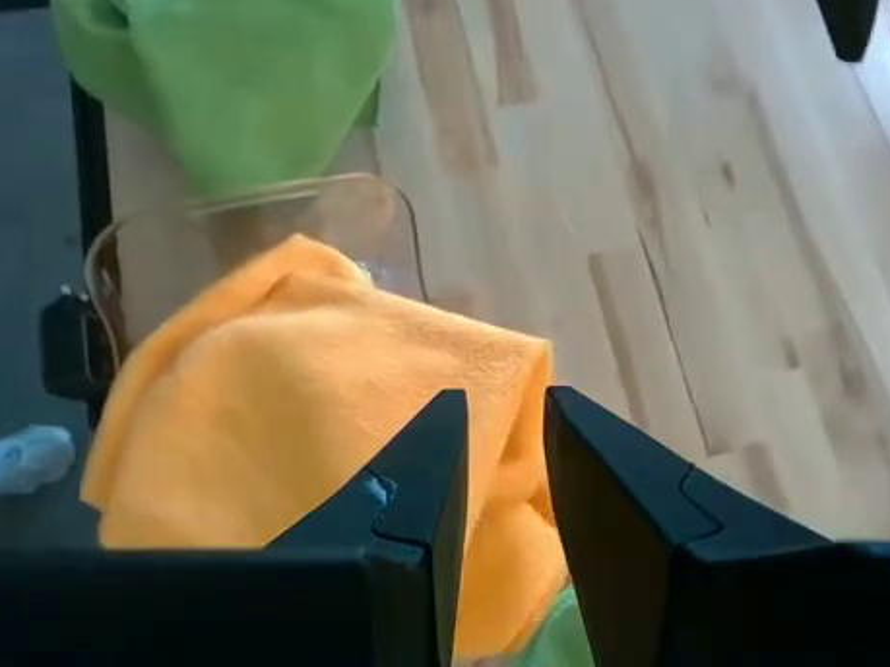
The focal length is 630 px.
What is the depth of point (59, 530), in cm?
113.9
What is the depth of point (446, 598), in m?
0.072
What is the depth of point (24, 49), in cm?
147.7
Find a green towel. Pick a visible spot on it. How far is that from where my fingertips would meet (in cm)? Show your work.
Where the fingertips would meet: at (521, 422), depth ≈ 10.9 cm
Green towel: at (233, 55), depth ≈ 35.1 cm
Ahead = object depth − fingertip depth = 35.1 − 10.9 = 24.2 cm
Right of the fingertips ≈ -13.7 cm
Down from the fingertips ≈ -16.4 cm
Straight-line distance = √(ahead² + right² + down²) = √(24.2² + (-13.7)² + (-16.4)²) = 32.3 cm
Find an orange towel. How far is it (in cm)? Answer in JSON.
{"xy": [272, 386], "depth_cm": 28.5}
